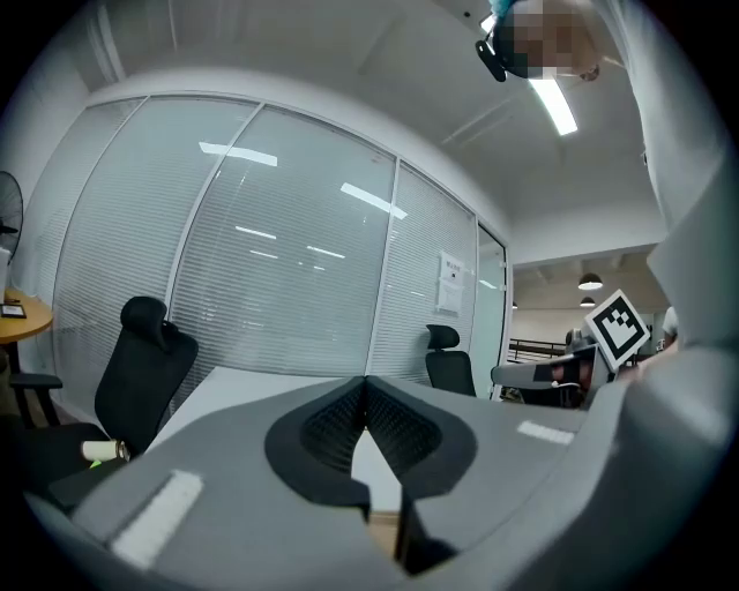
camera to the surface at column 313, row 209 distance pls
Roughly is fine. around 35 inches
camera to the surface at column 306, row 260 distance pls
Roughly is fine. around 34 inches
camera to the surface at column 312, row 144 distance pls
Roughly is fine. around 35 inches
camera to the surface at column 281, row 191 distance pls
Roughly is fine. around 32 inches
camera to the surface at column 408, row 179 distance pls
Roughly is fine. around 49 inches
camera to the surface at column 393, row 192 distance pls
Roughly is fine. around 46 inches
